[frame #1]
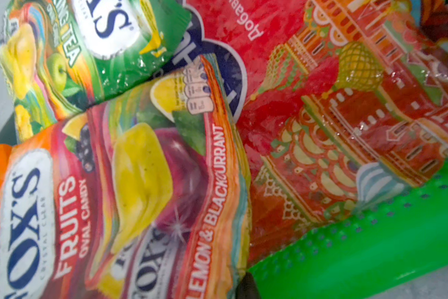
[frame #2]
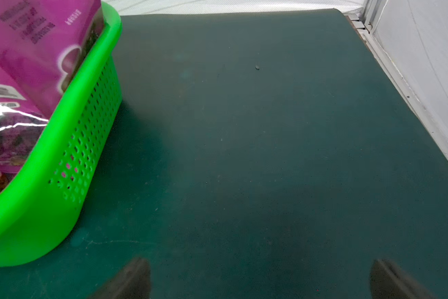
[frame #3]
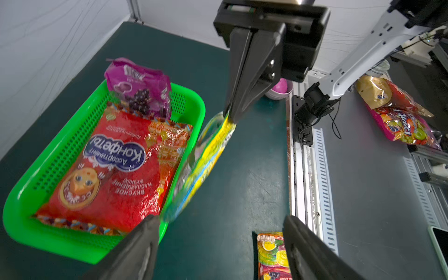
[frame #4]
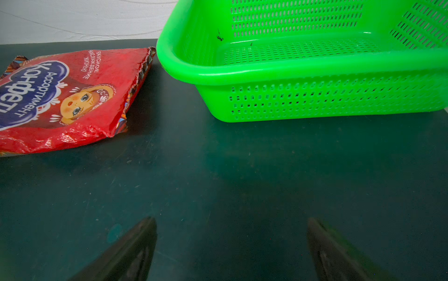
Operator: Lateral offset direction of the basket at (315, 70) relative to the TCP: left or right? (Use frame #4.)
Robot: right
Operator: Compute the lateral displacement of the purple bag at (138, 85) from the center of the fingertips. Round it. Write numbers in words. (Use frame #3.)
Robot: left: nineteen centimetres
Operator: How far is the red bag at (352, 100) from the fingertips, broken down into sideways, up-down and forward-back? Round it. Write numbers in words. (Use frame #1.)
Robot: right: six centimetres, up: six centimetres, forward: five centimetres
